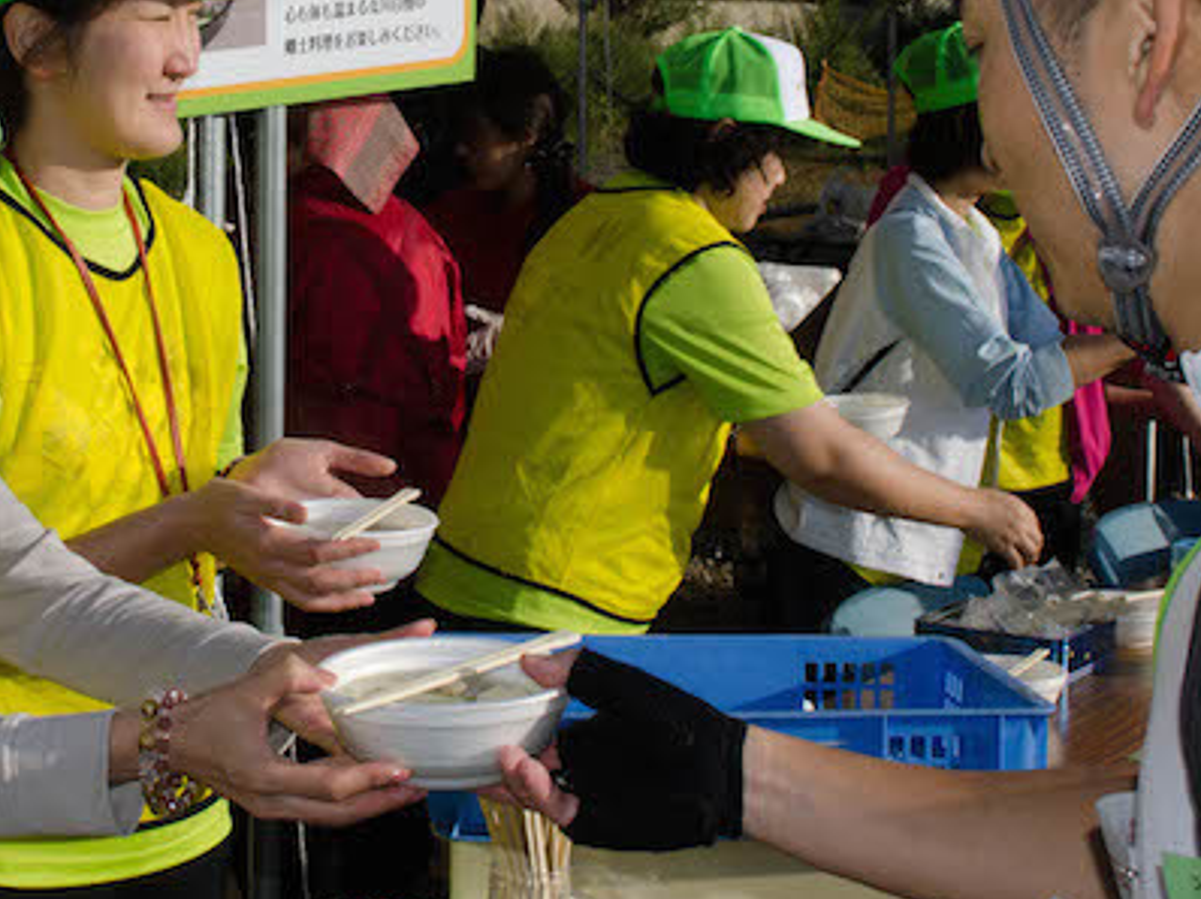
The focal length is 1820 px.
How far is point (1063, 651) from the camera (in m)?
3.102
